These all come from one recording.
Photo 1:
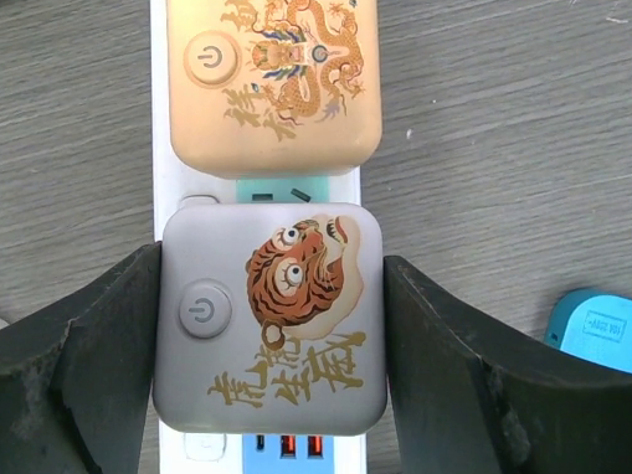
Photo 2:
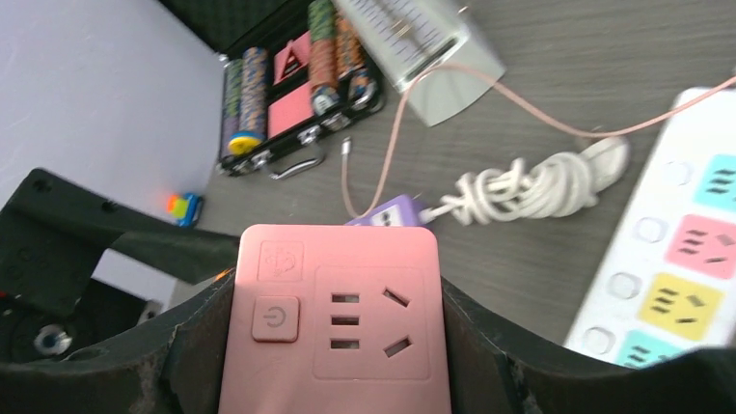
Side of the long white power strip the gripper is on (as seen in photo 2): left
